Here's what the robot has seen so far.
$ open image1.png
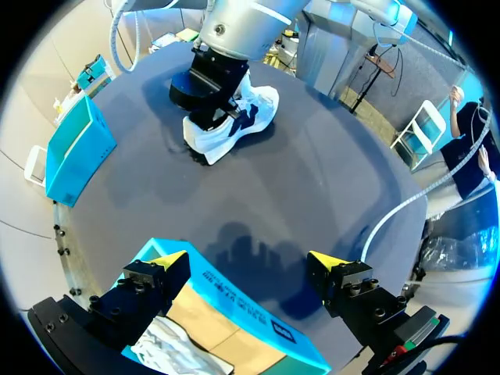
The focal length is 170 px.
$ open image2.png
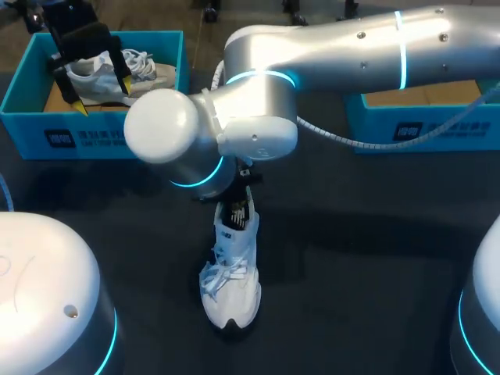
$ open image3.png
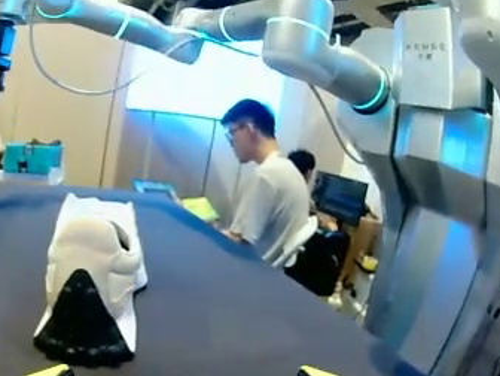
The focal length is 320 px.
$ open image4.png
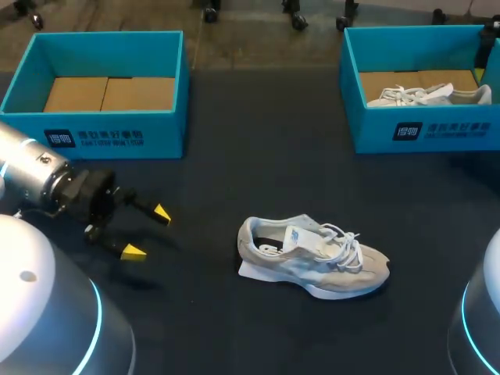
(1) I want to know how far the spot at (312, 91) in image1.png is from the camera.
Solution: 0.488 m
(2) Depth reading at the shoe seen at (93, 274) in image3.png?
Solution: 0.204 m
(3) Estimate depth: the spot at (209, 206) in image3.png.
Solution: 2.103 m
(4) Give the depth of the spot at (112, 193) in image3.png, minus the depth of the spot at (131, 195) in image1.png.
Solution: 0.623 m
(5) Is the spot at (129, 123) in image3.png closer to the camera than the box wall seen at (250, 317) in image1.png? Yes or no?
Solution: no
